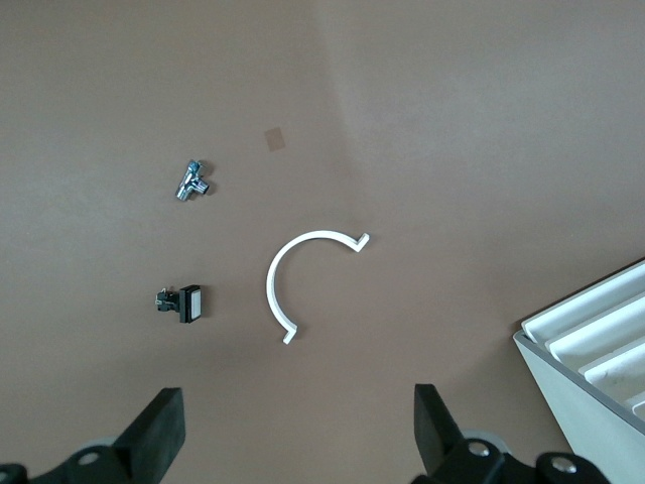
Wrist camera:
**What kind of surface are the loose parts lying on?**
A plain brownish-beige surface

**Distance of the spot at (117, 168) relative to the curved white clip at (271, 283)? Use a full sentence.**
The direct distance between the curved white clip at (271, 283) and the spot at (117, 168) works out to 0.280 metres.

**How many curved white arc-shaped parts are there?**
One

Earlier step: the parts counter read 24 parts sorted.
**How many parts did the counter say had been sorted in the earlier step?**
24 parts

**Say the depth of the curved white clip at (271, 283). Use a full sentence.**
The range from the camera to the curved white clip at (271, 283) is 0.568 metres.

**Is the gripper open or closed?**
Open

